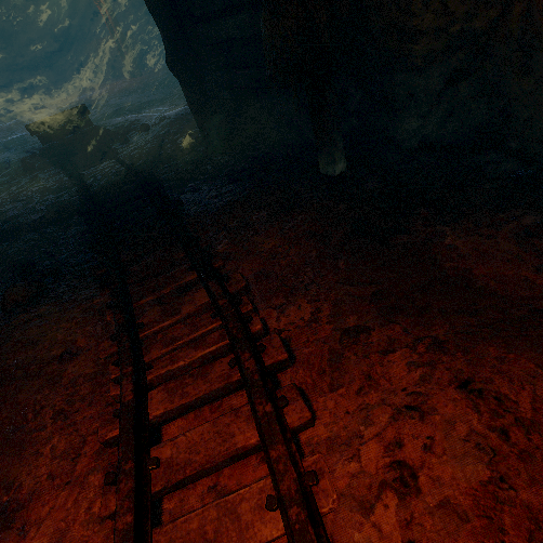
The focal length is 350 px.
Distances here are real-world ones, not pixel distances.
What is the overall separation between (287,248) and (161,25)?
3957mm

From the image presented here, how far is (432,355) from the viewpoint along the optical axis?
1791 millimetres

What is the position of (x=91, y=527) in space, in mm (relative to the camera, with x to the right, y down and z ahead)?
(-878, 1262, 1681)

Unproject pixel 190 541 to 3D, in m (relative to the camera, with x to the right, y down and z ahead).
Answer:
(-0.34, 1.15, 1.42)

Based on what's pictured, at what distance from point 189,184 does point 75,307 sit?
2.46 m

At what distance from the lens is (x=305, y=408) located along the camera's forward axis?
68.6 inches

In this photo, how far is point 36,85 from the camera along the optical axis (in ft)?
72.6

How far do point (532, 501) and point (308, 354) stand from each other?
1297 mm

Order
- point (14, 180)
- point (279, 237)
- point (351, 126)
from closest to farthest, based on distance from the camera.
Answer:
point (279, 237), point (351, 126), point (14, 180)

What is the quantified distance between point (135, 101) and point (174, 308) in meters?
11.2

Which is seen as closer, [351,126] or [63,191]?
[351,126]

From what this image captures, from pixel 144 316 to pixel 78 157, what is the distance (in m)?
6.14

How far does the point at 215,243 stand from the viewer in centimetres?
331

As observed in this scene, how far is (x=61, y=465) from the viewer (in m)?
2.02

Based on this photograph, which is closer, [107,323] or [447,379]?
[447,379]

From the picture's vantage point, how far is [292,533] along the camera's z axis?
1255 mm

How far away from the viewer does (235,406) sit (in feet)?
6.79

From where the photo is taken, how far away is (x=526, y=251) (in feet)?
7.60

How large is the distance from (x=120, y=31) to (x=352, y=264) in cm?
1878

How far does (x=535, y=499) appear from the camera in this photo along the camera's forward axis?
1157 millimetres

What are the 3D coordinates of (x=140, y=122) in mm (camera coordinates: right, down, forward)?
(-3055, -3467, 8651)

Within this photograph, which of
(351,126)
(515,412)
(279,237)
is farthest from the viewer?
(351,126)

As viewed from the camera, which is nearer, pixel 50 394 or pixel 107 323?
pixel 50 394
